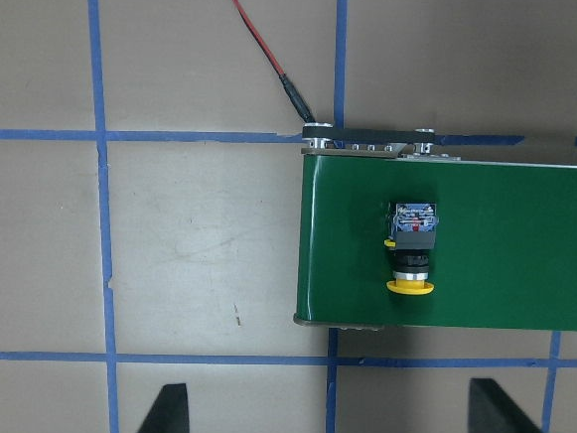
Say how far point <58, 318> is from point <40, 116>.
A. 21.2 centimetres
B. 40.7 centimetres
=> A
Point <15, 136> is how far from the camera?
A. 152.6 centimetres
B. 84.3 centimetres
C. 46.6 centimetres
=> C
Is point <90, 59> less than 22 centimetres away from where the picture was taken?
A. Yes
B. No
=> B
